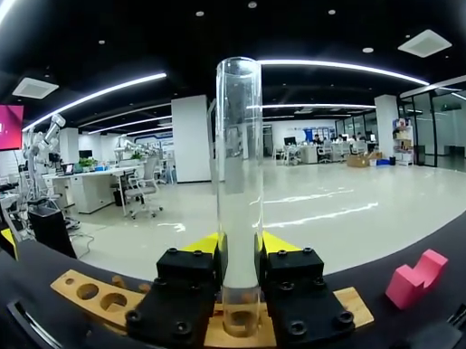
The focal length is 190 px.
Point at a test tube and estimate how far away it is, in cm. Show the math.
Position in the image: (238, 82)
Endpoints: (217, 196), (261, 196)
Size in pixels = 261 − 217 = 44 px
True size ≈ 2.1 cm
Depth = focal length × true size / size in pixels = 190 × 2.1 / 44 = 9.1 cm
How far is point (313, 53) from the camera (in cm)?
316.2
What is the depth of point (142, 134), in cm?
534.2
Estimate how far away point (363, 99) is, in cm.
513.9
